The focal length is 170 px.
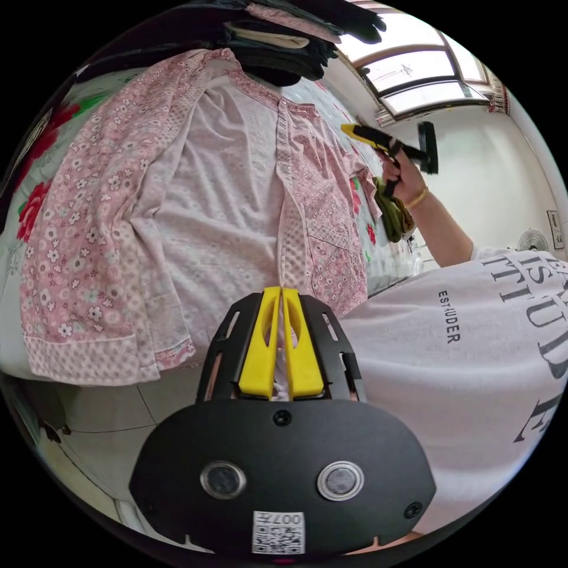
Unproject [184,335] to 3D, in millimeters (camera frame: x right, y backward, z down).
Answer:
(-103, -143, 47)

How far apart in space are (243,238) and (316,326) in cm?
16.5

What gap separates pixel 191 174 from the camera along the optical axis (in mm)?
166

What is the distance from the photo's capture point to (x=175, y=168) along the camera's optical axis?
0.143 metres

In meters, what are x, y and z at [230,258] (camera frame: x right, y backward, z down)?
(-0.072, -0.200, -0.039)

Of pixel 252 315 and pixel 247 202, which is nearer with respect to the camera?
pixel 252 315

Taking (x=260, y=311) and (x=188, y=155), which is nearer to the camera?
(x=260, y=311)

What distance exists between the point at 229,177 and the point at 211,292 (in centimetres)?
16.7

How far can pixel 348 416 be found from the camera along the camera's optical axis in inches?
1.78

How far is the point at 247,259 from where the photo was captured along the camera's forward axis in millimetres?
216

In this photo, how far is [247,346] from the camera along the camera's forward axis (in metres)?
0.076

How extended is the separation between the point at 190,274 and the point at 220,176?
148 mm

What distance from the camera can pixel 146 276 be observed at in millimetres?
123

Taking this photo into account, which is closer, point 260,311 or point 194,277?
point 260,311

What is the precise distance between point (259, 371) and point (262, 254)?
18.4cm

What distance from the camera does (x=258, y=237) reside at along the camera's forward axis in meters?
0.225

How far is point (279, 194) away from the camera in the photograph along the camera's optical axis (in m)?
0.266

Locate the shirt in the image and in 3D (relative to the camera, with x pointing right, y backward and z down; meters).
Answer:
(225, 195), at (-0.086, -0.199, -0.129)
